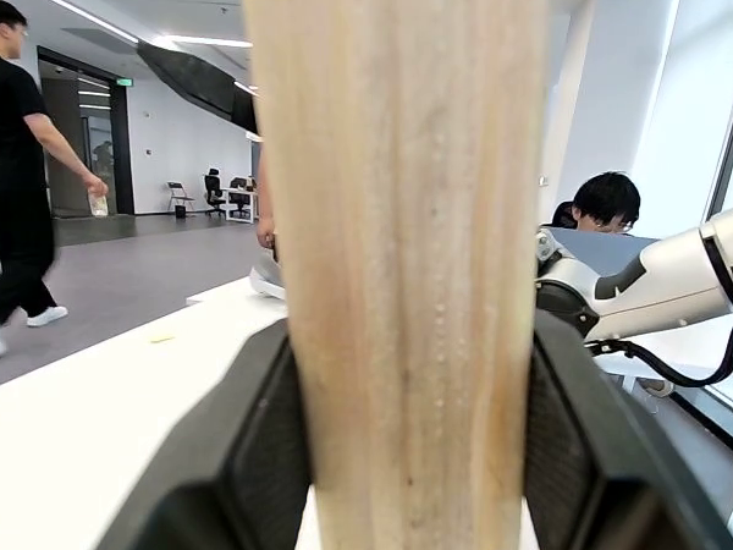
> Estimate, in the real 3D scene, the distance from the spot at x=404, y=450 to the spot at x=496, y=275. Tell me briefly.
~0.036 meters
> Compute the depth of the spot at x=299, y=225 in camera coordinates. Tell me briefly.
0.064 meters or so.
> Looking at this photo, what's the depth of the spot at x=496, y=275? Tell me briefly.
Its depth is about 0.060 meters.
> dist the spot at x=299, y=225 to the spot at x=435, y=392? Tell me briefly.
~0.037 meters
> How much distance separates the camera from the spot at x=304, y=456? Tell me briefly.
Depth: 0.073 meters.
